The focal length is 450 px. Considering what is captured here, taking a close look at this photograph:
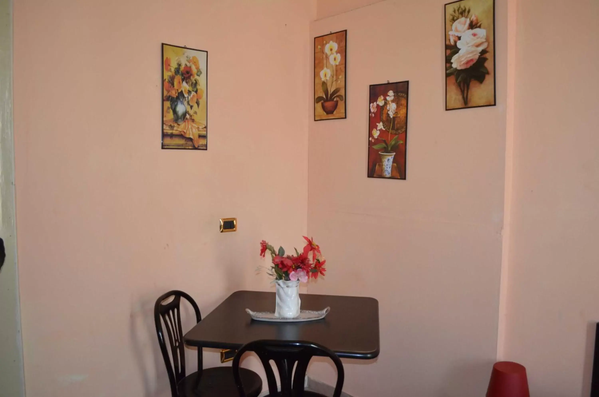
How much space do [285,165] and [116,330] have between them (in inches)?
56.2

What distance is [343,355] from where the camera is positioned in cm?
173

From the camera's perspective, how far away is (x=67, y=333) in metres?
2.14

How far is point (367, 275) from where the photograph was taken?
2848 mm

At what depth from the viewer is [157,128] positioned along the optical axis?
2412mm

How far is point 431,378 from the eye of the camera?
2.57m

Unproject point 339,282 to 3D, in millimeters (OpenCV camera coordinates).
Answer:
(264, 556, 3004)

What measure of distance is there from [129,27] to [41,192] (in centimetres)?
92

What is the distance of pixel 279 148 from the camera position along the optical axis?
2.99 m

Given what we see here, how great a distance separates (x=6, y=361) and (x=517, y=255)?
243 cm

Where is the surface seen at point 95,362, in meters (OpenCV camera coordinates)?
(-1.00, 0.81, 2.23)

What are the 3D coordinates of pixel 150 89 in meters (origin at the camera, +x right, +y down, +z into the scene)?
(-0.78, -0.57, 2.37)

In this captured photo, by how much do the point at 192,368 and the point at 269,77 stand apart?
6.02 ft

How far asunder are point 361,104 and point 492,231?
109 cm

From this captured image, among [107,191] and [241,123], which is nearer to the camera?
[107,191]

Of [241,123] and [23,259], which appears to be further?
[241,123]

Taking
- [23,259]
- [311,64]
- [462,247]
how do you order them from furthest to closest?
[311,64], [462,247], [23,259]

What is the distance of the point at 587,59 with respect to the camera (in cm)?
206

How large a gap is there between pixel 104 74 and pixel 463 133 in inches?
72.6

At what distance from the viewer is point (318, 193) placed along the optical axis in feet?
10.2

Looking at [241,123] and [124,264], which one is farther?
[241,123]

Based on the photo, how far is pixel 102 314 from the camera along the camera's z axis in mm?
2246

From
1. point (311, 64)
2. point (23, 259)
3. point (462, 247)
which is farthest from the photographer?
point (311, 64)
